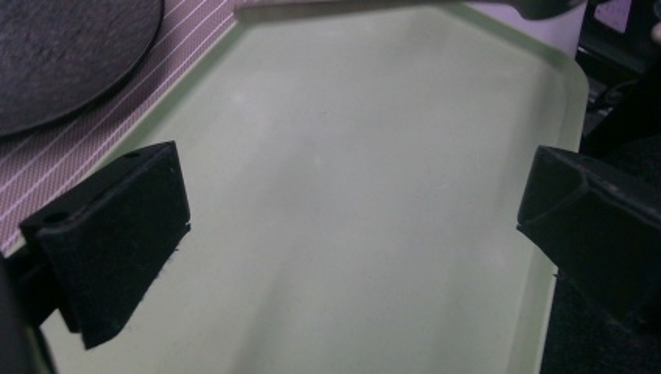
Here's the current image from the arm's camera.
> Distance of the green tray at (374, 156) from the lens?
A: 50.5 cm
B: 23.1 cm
B
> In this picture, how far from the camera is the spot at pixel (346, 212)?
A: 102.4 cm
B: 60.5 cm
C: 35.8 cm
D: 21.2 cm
D
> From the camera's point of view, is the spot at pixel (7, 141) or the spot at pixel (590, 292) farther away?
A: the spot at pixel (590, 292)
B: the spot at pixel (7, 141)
B
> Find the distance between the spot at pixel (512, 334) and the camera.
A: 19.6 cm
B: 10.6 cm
A
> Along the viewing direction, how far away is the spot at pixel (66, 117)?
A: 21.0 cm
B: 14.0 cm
A
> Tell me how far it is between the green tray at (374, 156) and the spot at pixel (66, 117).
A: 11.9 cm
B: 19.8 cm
B
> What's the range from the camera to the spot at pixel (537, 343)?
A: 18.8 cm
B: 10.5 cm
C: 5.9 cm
A
